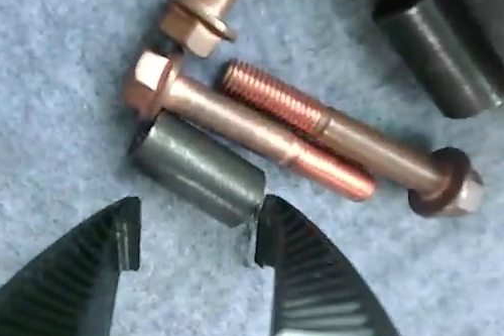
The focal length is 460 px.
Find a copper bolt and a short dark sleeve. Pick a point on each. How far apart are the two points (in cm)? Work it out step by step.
Copper bolt: at (256, 139), depth ≈ 12.9 cm
Short dark sleeve: at (200, 170), depth ≈ 12.4 cm
Gap in the image plane ≈ 1.8 cm
Depth gap = 12.9 - 12.4 = 0.5 cm
Distance = √(gap in the image plane² + depth gap²) = √(1.8² + 0.5²) = 1.9 cm
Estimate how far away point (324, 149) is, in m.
0.133
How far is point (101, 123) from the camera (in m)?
0.137
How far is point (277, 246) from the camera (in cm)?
10.3
